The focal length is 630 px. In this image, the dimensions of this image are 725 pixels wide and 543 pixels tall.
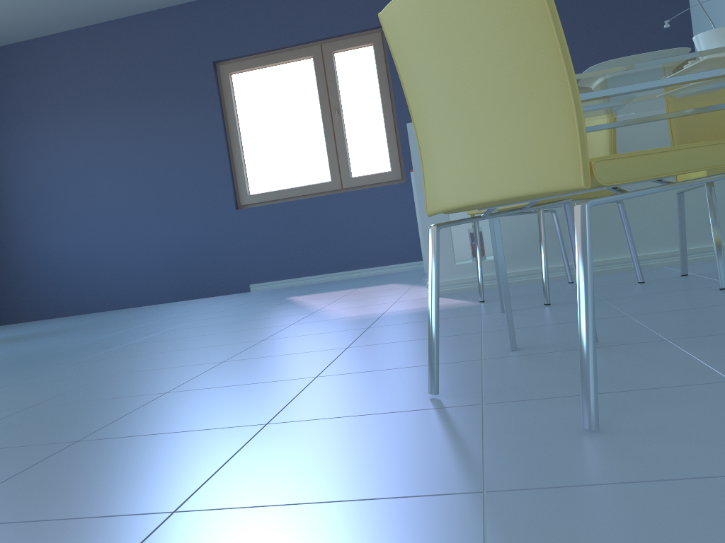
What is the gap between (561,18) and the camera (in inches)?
188

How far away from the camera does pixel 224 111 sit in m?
5.38

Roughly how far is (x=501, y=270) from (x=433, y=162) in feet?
1.40

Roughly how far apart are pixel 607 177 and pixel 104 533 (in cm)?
80

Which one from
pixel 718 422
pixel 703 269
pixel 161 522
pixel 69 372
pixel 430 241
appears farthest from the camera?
pixel 703 269

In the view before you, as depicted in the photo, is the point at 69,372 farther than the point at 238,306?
No

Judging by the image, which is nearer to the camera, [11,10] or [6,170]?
[11,10]

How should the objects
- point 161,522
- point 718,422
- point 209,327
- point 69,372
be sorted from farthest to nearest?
point 209,327
point 69,372
point 718,422
point 161,522

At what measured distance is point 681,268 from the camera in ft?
7.55

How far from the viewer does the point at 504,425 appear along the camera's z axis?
0.94m

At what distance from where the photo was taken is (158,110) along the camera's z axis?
5.42m

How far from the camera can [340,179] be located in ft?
17.1

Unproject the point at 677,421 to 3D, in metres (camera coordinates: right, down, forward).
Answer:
(0.43, 0.20, 0.85)

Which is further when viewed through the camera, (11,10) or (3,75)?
(3,75)

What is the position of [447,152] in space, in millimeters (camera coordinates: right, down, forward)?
(144, -203, 1068)

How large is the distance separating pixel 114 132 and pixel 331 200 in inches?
80.7

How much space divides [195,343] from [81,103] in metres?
4.01

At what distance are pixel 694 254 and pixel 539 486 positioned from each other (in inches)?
91.7

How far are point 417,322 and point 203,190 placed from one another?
3.73 m

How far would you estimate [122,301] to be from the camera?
18.4ft

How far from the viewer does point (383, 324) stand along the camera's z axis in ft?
7.26

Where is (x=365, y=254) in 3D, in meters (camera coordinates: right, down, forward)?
(0.03, -0.14, 5.18)

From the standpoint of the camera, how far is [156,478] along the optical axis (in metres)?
0.93
